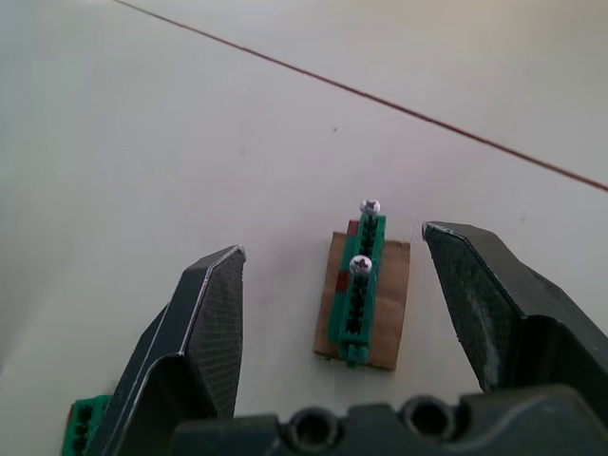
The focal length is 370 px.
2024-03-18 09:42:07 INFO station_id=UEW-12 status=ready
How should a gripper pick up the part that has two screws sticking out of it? Grip its sides gently, avoiding the screws.
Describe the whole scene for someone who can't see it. A black two-fingered gripper is open above a pale, plain surface. Between its fingers is a brown rectangular piece carrying a green part with two silver screws, and another green part is partly visible at the lower left. A thin brown line runs diagonally across the surface in the background.
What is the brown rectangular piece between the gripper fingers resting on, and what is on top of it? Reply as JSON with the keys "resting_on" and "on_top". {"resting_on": "white surface", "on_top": "green connector with two screws"}
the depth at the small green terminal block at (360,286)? 11.5 cm
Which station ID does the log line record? The log line records the station ID UEW-12.
